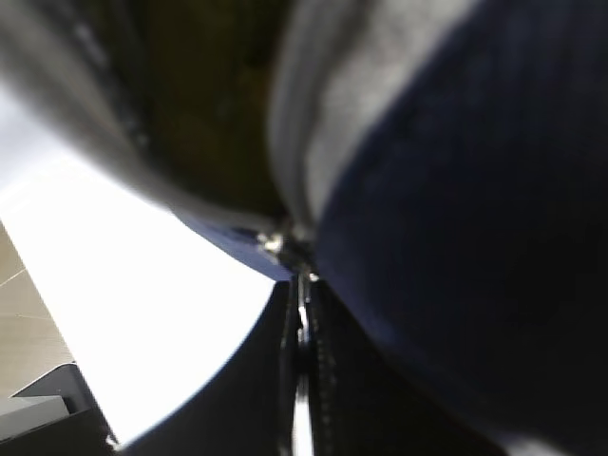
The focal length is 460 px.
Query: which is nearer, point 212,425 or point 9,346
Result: point 212,425
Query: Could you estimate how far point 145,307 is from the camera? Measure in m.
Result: 0.202
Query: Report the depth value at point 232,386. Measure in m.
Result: 0.073
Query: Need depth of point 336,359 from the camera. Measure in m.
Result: 0.081
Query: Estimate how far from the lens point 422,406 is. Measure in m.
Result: 0.067
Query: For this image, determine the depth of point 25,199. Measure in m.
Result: 0.227
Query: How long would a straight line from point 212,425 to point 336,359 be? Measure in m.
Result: 0.026
